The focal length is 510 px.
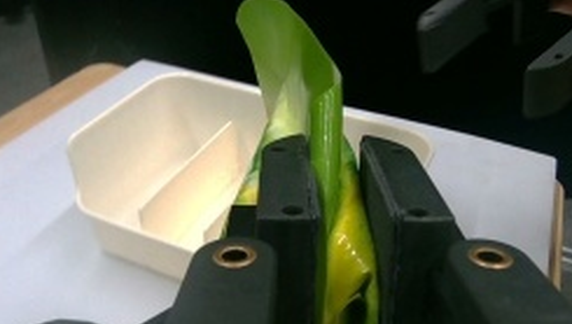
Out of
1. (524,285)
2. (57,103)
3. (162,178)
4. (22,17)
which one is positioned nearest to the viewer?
(524,285)

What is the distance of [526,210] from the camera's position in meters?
0.44

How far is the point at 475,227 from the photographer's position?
1.386ft

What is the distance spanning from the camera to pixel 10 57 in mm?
2215

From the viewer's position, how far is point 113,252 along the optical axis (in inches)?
14.98

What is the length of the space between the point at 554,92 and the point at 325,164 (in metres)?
0.12

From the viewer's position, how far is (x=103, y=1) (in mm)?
1352

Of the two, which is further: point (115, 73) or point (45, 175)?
point (115, 73)

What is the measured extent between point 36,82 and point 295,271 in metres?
2.20

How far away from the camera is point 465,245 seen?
0.07 m

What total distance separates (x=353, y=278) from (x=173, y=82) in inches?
14.94

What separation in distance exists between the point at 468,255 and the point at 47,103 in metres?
0.62

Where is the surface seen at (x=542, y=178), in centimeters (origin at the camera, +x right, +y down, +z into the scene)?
(24.8, 1.6, 48.1)

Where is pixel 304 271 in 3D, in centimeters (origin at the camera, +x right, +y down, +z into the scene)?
(0.3, 1.7, 7.7)

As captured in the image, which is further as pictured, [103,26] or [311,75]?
[103,26]

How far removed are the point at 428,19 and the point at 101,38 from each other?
135.2cm

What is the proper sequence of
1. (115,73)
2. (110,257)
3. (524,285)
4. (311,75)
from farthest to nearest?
(115,73) → (110,257) → (311,75) → (524,285)

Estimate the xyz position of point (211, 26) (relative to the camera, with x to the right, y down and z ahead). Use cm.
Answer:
(-17.3, -31.3, 121.7)

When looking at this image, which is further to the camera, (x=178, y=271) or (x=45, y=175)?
(x=45, y=175)

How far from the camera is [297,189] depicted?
8.8 cm

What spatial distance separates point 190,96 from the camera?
17.31 inches

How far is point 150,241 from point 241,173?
0.446 ft

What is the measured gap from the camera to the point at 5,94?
6.367 feet
